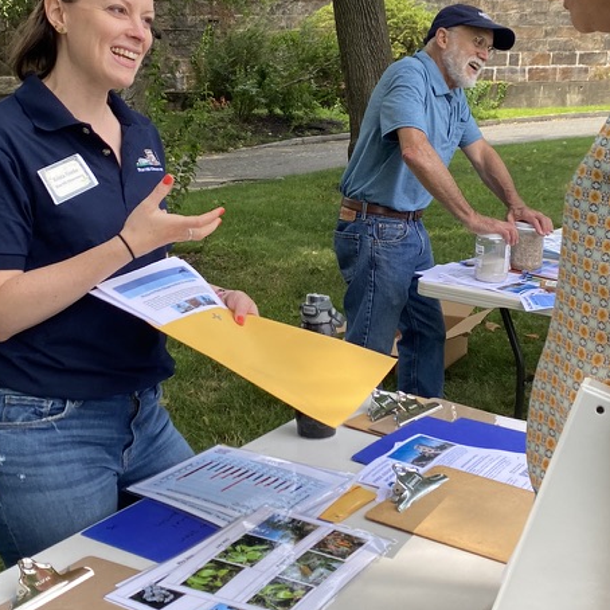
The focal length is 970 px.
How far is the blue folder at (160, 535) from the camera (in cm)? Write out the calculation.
Opposite edges: (83, 537), (219, 526)
Physical size ≈ 25.2 cm
Apparent size = √((219 - 83)² + (537 - 526)²) = 136 px
Depth = focal length · physical size / apparent size = 970 · 25.2 / 136 = 179.7 cm
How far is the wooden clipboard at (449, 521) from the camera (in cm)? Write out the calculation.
Opposite edges: (369, 508), (512, 554)
Physical size ≈ 28.5 cm
Apparent size = √((512 - 369)² + (554 - 508)²) = 150 px
Depth = focal length · physical size / apparent size = 970 · 28.5 / 150 = 184.3 cm
